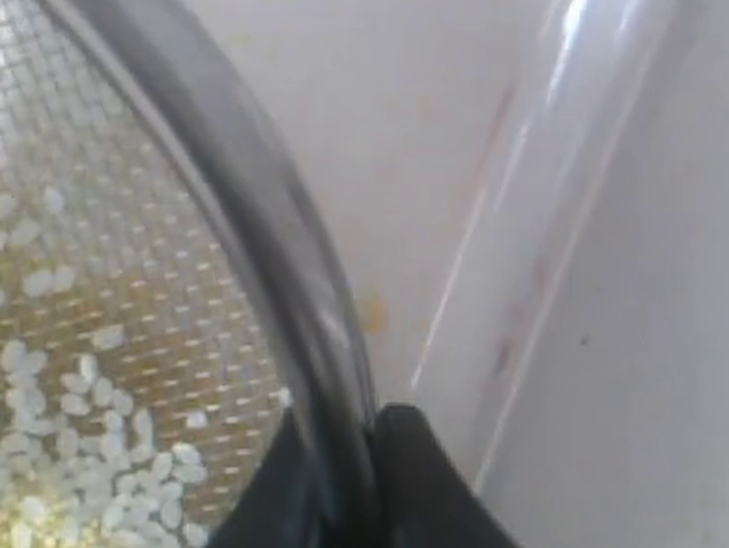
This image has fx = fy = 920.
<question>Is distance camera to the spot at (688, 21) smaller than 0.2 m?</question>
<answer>Yes</answer>
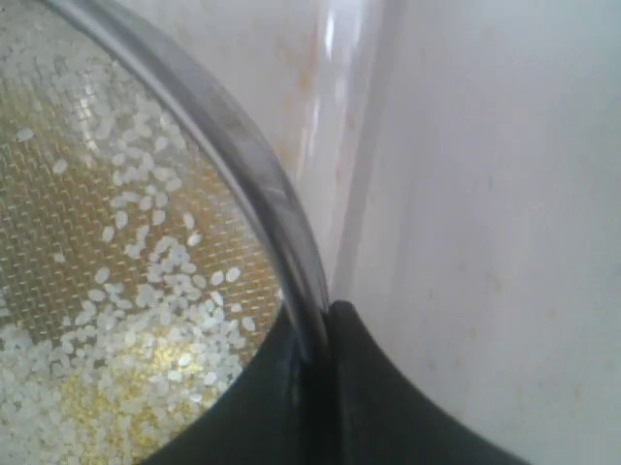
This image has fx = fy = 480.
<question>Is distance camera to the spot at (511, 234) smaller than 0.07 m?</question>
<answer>No</answer>
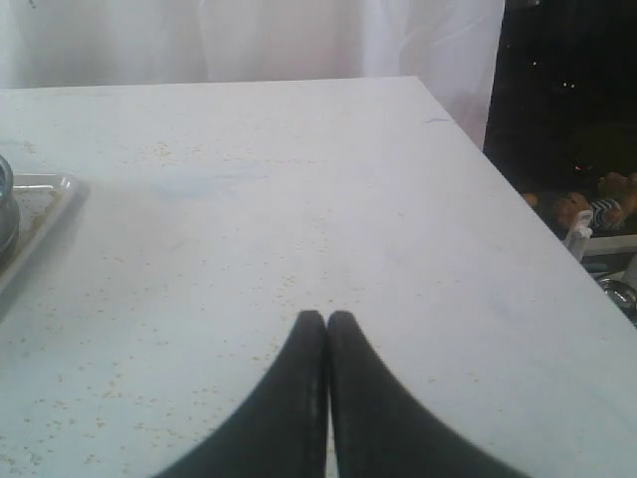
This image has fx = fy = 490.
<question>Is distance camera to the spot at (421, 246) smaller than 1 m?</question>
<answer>Yes</answer>
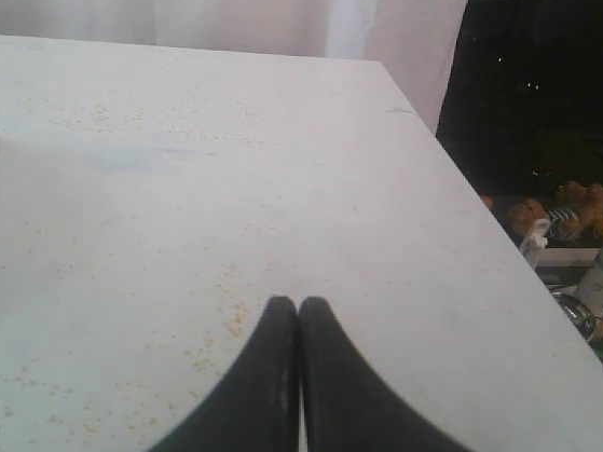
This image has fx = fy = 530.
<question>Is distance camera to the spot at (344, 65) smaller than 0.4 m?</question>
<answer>No</answer>
